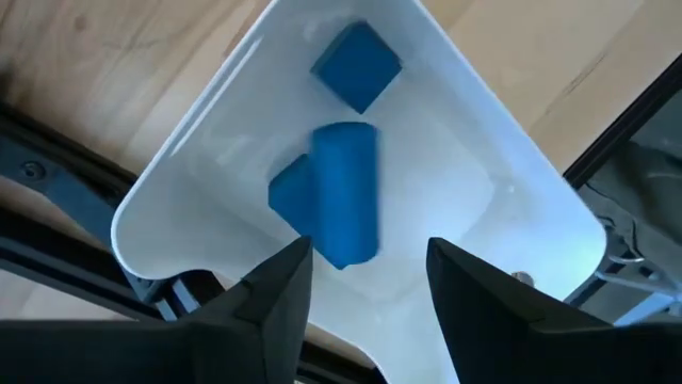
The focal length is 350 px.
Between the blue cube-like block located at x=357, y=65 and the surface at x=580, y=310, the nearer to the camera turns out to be the surface at x=580, y=310.
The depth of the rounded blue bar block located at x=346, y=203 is 18.2cm.
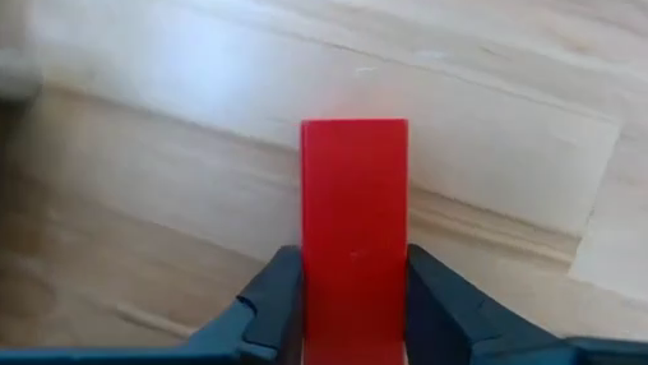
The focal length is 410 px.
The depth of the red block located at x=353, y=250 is 9.0cm.
